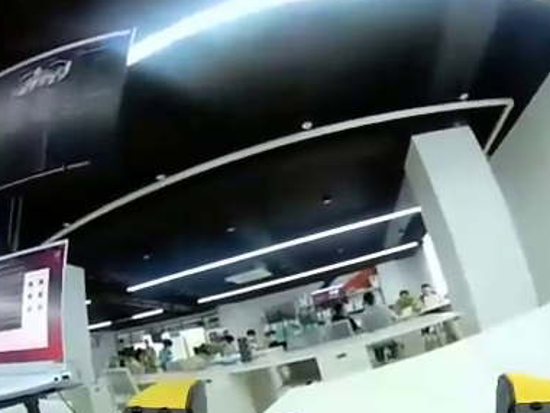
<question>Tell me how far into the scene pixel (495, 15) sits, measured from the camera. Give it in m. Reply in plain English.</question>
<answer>In camera coordinates, pixel (495, 15) has a depth of 1.39 metres.</answer>
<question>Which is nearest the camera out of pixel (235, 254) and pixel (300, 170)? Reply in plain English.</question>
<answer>From the camera's viewpoint, the closer of pixel (235, 254) and pixel (300, 170) is pixel (300, 170).</answer>
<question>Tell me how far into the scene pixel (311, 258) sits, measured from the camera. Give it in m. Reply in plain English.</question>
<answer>In this image, the depth of pixel (311, 258) is roughly 4.26 metres.</answer>
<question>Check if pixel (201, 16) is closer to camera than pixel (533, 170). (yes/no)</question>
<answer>yes</answer>
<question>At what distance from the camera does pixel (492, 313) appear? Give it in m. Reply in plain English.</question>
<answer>The depth of pixel (492, 313) is 1.86 metres.</answer>
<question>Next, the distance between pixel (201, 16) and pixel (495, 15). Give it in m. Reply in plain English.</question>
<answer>The straight-line distance between pixel (201, 16) and pixel (495, 15) is 1.86 metres.</answer>
